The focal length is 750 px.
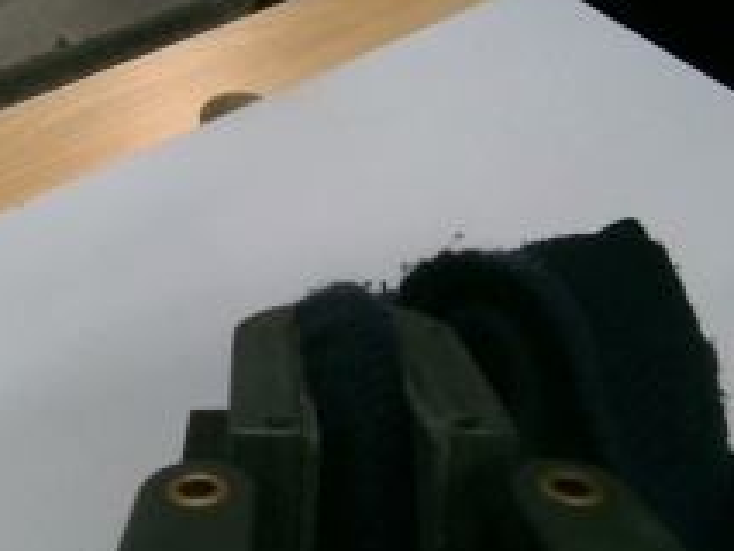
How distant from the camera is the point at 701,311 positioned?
0.372 m

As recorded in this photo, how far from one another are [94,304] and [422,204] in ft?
0.555

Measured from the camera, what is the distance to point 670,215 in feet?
1.355

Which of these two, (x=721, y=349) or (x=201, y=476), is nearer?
(x=201, y=476)

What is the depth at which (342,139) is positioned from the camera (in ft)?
1.344

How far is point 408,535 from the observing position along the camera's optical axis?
0.084 meters

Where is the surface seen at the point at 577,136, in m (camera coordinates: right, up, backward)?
(0.115, 0.077, -0.444)

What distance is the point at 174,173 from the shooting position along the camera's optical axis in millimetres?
371

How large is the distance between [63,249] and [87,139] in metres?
0.103

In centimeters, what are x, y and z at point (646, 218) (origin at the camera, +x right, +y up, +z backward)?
(14.0, 2.8, -40.7)

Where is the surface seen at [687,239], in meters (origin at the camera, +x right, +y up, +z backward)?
(0.158, 0.017, -0.402)

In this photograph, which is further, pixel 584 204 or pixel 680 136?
pixel 680 136

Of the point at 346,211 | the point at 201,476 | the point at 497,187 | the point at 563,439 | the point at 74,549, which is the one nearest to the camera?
the point at 201,476

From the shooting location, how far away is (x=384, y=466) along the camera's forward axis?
0.086 metres

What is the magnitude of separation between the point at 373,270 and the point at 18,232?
0.166 meters

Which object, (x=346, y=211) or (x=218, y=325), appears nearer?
(x=218, y=325)

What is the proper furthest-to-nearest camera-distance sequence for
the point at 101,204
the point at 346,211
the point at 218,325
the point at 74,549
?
the point at 346,211, the point at 101,204, the point at 218,325, the point at 74,549

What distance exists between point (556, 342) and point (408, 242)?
257 millimetres

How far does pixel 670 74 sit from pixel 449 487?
0.479 meters

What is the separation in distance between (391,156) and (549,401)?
30.6 cm

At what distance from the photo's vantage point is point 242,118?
407mm

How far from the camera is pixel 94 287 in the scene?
31.8 cm

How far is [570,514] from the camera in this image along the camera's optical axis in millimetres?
68
